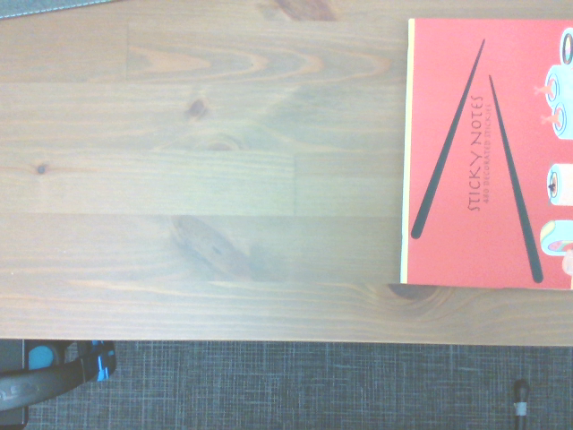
camera range to the point at (347, 306):
36.9 cm
camera range to the point at (69, 272):
37.2 cm
estimated depth of the point at (312, 351):
96.0 cm
camera-to-point at (521, 259) distance:
36.3 cm
